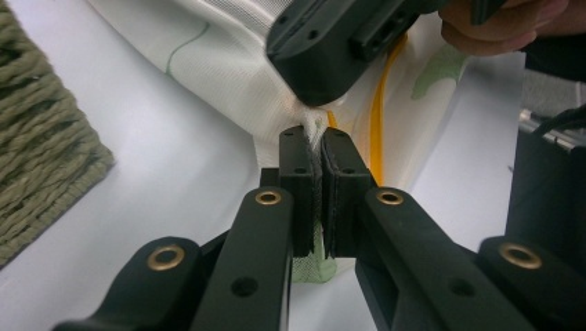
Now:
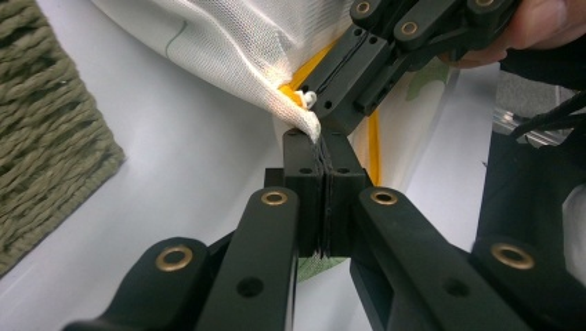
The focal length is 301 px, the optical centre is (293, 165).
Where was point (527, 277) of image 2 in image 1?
on the gripper
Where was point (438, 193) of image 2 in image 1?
[459, 202]
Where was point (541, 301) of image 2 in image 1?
on the gripper
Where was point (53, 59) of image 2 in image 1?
[17, 51]
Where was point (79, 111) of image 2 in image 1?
[55, 110]
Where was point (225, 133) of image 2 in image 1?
[225, 134]
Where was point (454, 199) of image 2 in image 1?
[476, 208]
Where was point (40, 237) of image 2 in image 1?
[17, 250]
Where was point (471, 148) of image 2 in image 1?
[496, 151]
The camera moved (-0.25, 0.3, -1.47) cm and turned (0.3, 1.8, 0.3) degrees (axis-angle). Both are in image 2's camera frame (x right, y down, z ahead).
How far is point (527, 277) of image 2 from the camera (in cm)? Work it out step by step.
Match in image 1: it moves with the camera, so can't triangulate
Depth by eye: about 5.4 cm
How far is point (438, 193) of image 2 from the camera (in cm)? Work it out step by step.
Match in image 1: (459, 202)
Lens distortion: small
Without the rotation = (459, 202) rotated by (-0.3, -1.8, -0.3) degrees = (447, 202)
Disparity in x = 447 - 438 = 9 px, too small to triangulate
Depth by eye: about 16.9 cm
